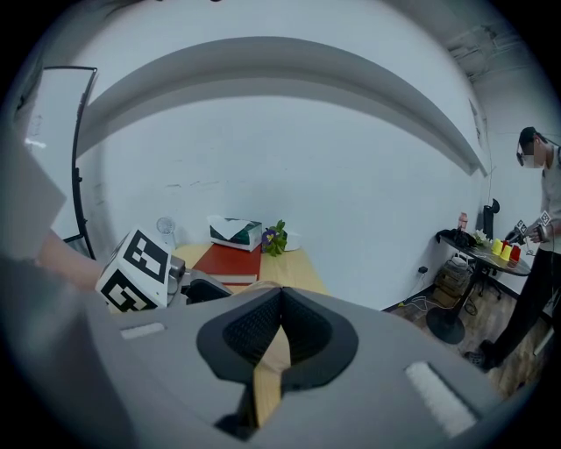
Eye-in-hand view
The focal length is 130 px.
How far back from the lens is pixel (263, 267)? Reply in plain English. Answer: The camera sees pixel (263, 267) at a depth of 0.365m.
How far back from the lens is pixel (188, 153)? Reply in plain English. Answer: The camera sees pixel (188, 153) at a depth of 0.408m.
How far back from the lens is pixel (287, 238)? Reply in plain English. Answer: The camera sees pixel (287, 238) at a depth of 0.448m.
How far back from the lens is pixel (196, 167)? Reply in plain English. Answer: The camera sees pixel (196, 167) at a depth of 0.427m.
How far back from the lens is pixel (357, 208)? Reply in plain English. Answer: The camera sees pixel (357, 208) at a depth of 0.539m.
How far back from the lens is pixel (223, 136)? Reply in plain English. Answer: The camera sees pixel (223, 136) at a depth of 0.410m.
